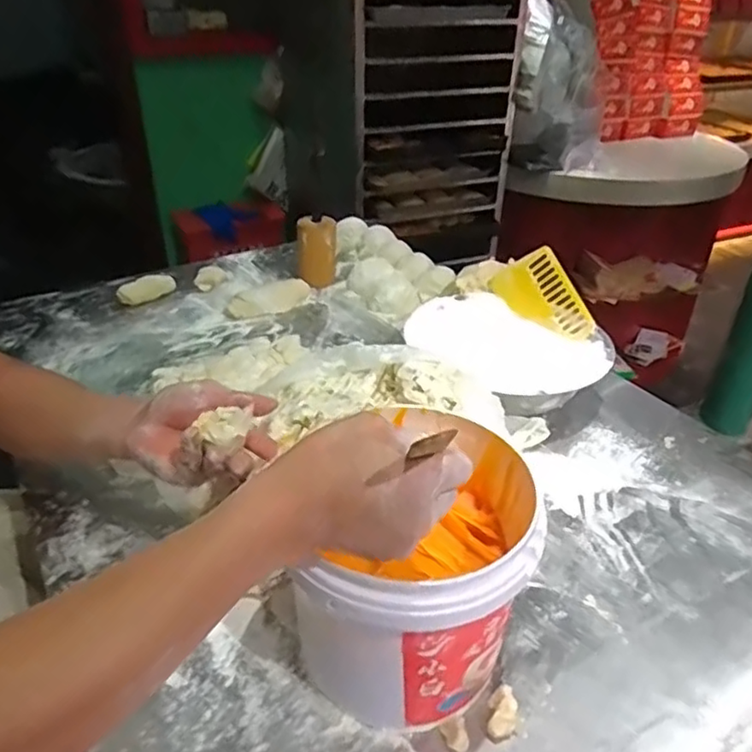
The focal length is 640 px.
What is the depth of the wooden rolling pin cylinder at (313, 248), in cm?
120.0
